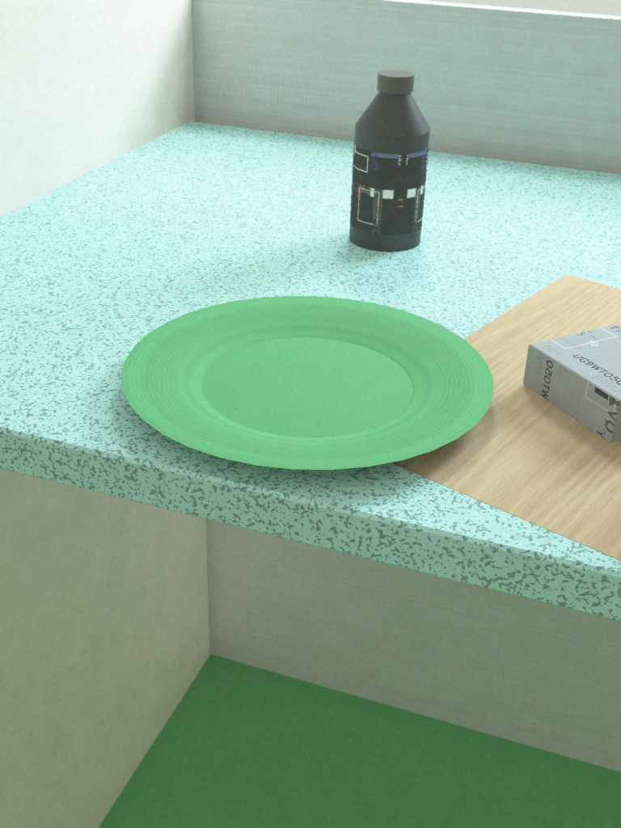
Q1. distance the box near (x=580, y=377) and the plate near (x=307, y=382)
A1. approximately 168 millimeters

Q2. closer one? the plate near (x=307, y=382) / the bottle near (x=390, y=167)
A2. the plate

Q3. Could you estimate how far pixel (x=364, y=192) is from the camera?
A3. approximately 839 millimeters

